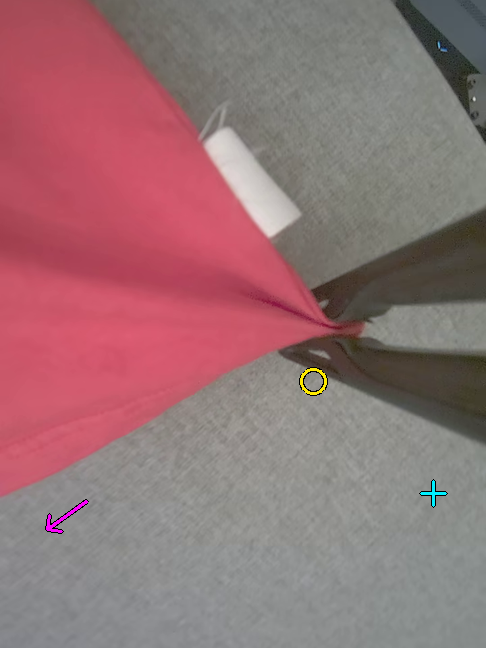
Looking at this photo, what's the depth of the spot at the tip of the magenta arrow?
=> Along the camera's viewing axis, the spot at the tip of the magenta arrow is 117 mm out.
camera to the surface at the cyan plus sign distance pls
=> From the lens, the surface at the cyan plus sign is about 128 mm away.
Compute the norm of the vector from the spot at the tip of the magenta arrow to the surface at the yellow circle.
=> A straight line from the spot at the tip of the magenta arrow to the surface at the yellow circle would be 109 mm long.
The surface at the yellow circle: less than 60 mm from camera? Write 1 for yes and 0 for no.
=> 0
